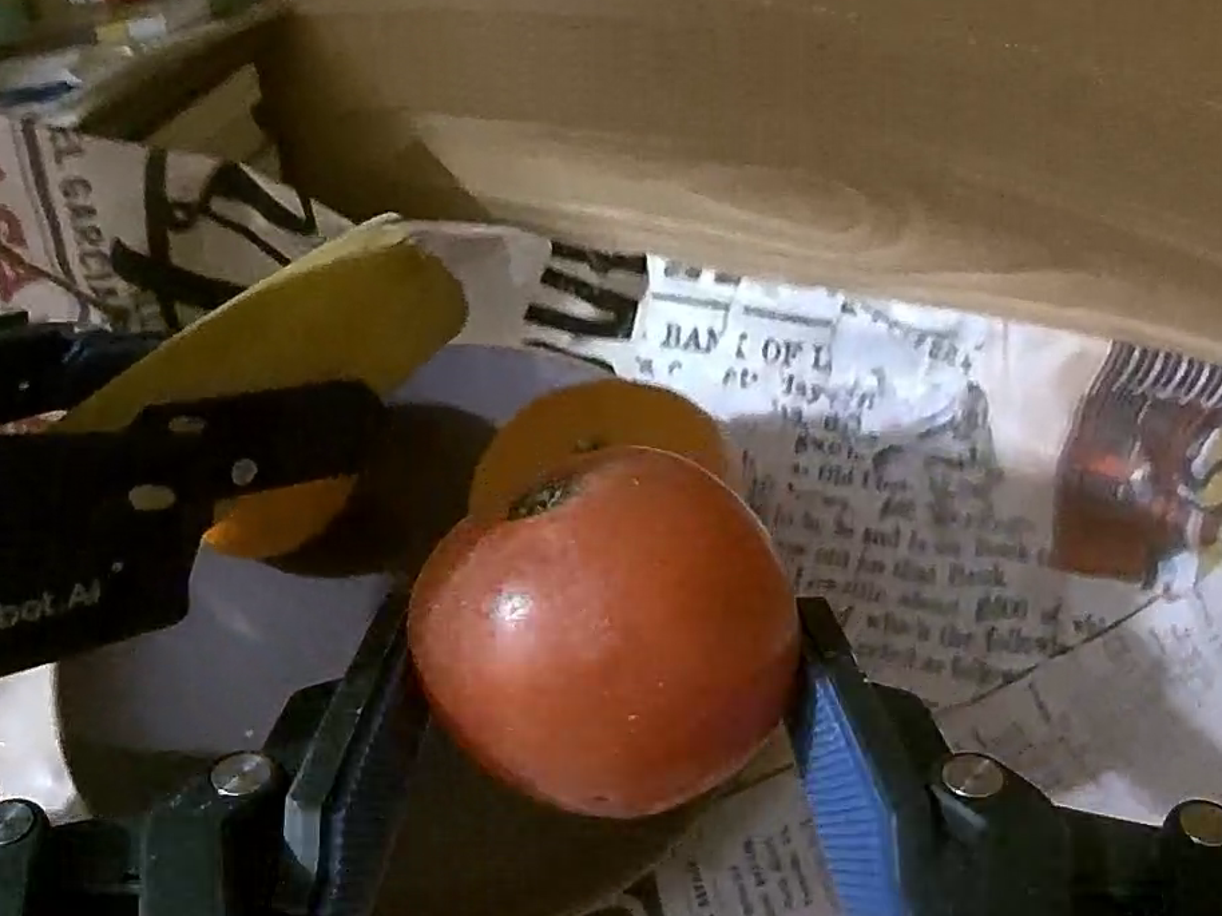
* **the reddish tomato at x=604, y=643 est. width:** 1.8 inches
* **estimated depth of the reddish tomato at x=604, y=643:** 3.4 inches
